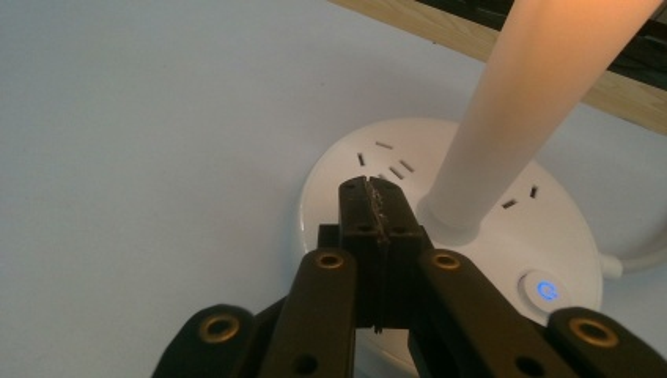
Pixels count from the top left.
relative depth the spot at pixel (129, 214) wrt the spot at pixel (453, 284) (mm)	91
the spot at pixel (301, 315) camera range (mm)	54
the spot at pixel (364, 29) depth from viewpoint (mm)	265
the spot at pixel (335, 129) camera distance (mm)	197
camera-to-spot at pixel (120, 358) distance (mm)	121
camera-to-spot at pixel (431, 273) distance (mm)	68
